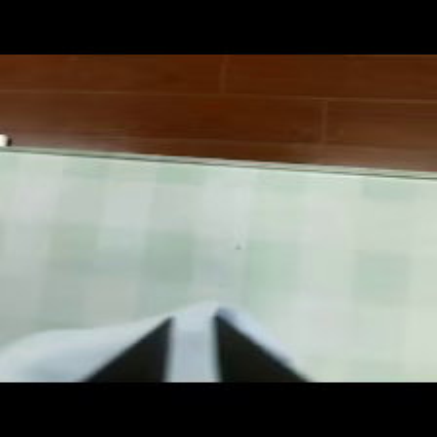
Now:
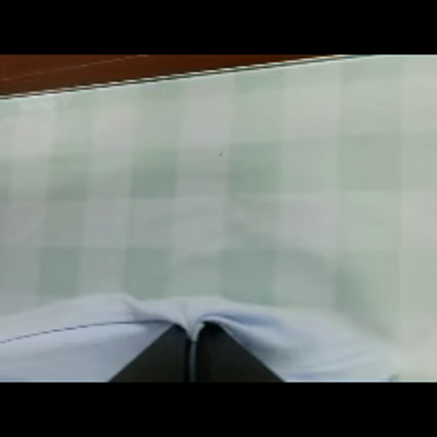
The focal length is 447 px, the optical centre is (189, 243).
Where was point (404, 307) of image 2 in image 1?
out of view
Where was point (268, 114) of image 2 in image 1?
[287, 215]
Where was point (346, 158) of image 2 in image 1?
[358, 270]
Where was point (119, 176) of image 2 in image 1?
[132, 251]
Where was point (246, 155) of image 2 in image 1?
[264, 251]
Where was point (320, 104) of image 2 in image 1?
[337, 215]
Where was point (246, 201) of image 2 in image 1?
[261, 297]
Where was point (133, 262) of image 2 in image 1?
hidden
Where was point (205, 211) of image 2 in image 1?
[220, 301]
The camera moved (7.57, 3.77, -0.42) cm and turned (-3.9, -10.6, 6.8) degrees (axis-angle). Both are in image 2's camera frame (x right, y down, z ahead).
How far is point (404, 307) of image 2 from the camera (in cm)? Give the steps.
Same point in image 1: out of view, so can't triangulate
Depth ≈ 27.8 cm
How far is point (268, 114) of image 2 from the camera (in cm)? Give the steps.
Same point in image 1: (287, 215)
Lens distortion: small
Without the rotation = (287, 215) rotated by (3.9, 10.6, -6.8) degrees = (373, 164)
Disparity in x = 373 − 268 = 105 px
Pixels from centre = 373 − 189 = 184 px
Depth = (focal length × move right − pixels from centre × move ahead) / disparity = (447 × 7.57 − 184 × (-0.42)) / 105 = (3383.79 − (-77.28)) / 105 = 3461.07 / 105 = 33.0 cm
